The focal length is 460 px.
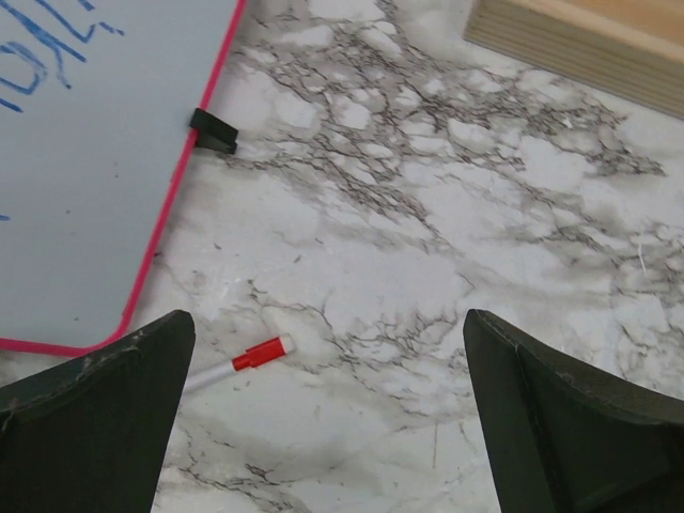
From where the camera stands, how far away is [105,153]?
263mm

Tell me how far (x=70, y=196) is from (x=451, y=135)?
259mm

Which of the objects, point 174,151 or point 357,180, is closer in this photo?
point 174,151

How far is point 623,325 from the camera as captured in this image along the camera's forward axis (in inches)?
13.28

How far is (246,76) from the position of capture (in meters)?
0.34

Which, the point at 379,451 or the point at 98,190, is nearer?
the point at 98,190

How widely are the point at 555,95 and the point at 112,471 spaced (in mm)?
392

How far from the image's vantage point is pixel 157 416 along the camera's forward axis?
12.0 cm

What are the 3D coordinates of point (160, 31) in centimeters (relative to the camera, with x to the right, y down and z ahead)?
(-10.8, -13.5, 27.9)

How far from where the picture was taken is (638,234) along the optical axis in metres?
0.35

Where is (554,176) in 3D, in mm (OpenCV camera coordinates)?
(165, -62, 355)

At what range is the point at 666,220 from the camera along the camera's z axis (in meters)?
0.36

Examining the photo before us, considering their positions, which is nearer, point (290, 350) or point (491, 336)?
point (491, 336)

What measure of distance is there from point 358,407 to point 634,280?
23.1 cm

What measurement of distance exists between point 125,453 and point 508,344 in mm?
91

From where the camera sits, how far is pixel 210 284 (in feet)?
1.03

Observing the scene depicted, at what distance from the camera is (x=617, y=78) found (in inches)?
13.98
